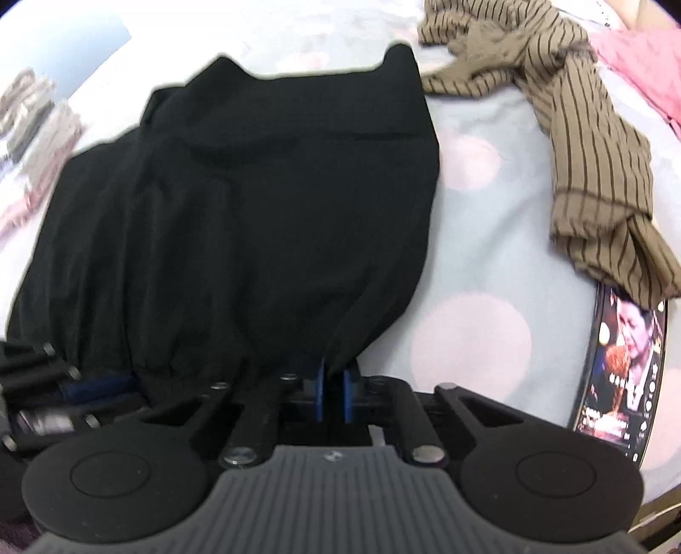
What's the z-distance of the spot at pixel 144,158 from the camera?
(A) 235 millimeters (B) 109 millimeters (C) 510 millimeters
A
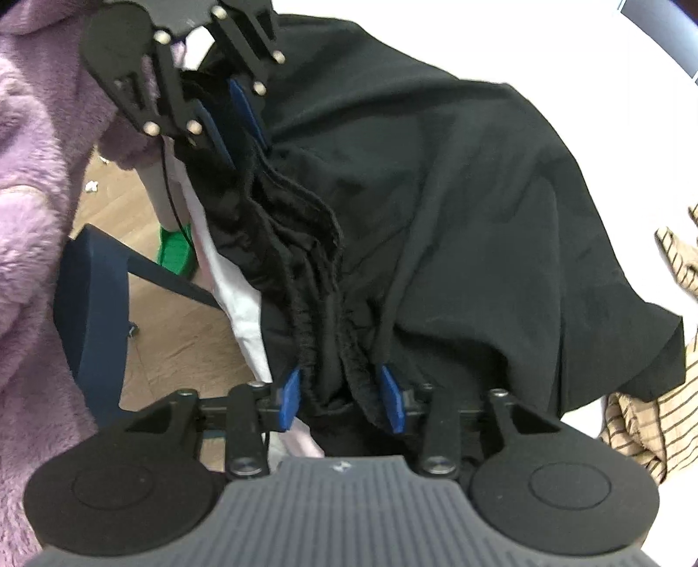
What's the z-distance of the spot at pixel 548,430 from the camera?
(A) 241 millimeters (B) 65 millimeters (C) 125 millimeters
B
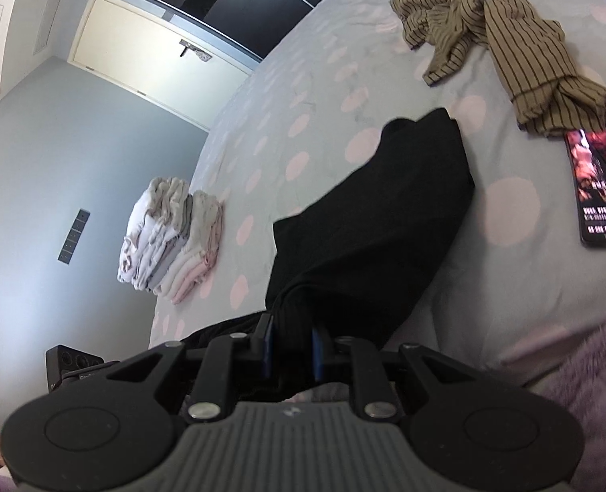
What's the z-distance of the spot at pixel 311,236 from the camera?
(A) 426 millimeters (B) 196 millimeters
A
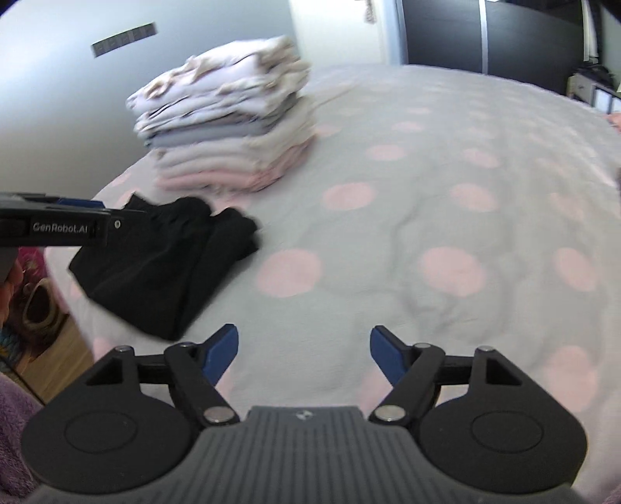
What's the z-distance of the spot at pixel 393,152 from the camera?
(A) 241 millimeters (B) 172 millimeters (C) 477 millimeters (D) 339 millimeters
C
